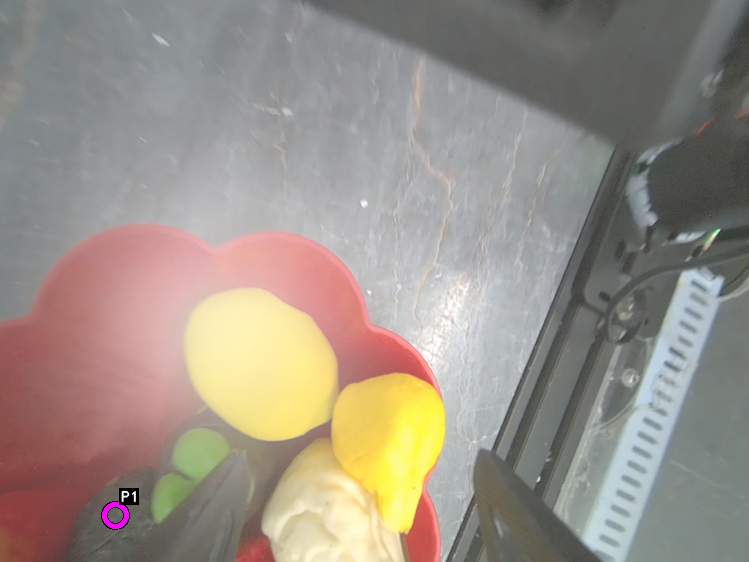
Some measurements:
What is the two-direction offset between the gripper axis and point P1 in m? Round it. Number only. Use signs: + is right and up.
(-0.12, -0.07)
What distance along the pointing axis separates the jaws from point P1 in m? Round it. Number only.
0.03
